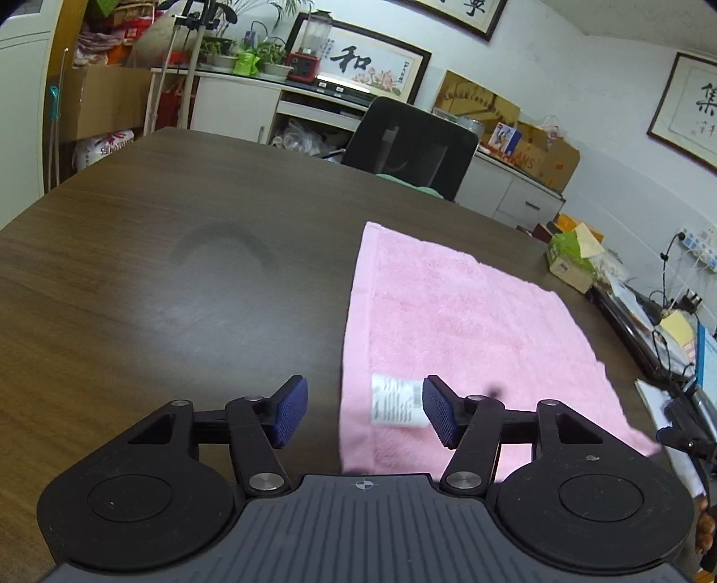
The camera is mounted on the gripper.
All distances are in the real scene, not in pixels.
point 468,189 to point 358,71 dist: 37in
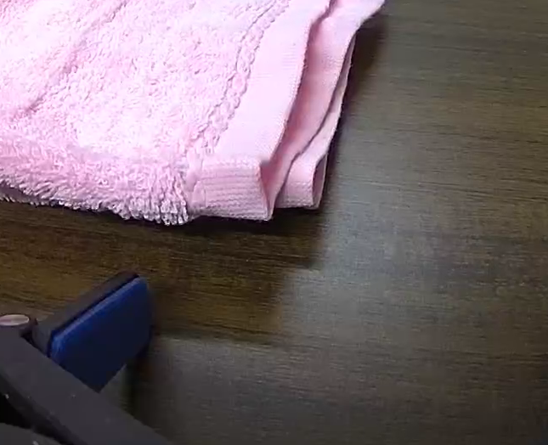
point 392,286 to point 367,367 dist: 1in
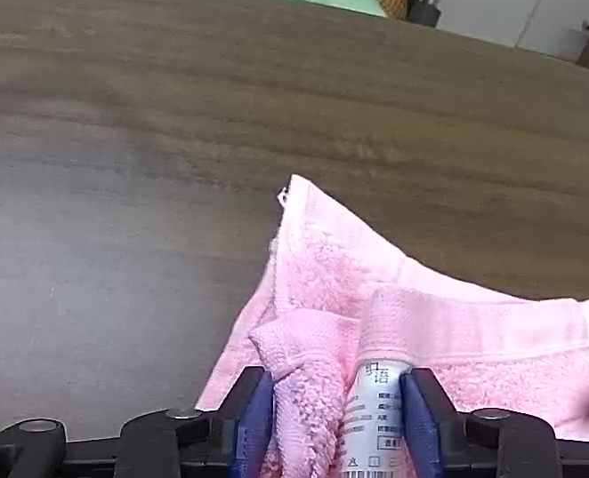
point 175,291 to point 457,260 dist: 5in
